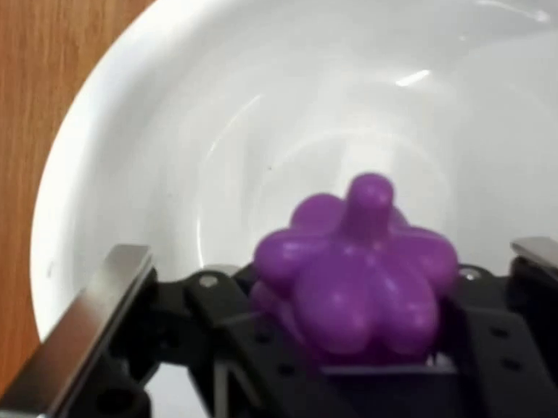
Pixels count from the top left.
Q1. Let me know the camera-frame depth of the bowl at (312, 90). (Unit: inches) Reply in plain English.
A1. The range from the camera to the bowl at (312, 90) is 8.0 in.

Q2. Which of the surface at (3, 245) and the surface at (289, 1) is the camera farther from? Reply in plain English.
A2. Of the surface at (3, 245) and the surface at (289, 1), the more distant from the viewpoint is the surface at (3, 245).

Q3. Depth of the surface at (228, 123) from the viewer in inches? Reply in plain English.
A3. The surface at (228, 123) has a depth from the camera of 8.0 in.

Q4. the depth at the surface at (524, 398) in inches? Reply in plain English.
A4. Along the camera's viewing axis, the surface at (524, 398) is 3.3 in out.

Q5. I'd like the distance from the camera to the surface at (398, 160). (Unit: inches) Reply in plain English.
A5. From where the picture was taken, the surface at (398, 160) is about 8.4 in away.

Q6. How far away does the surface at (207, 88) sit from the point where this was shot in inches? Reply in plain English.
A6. From the lens, the surface at (207, 88) is about 7.1 in away.

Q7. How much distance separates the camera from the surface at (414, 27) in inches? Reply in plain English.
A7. The surface at (414, 27) appears at a camera distance of 7.3 in.

